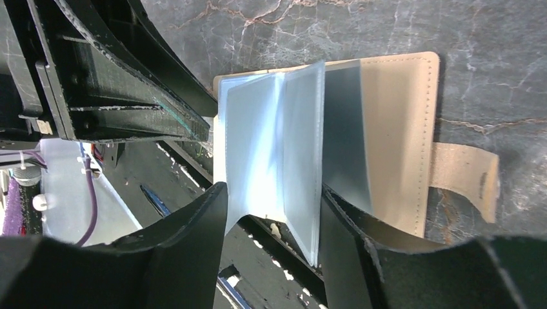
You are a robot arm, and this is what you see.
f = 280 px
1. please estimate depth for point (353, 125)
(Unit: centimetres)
14.9
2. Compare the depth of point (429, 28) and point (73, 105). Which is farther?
point (73, 105)
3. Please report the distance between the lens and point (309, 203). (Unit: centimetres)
13.7
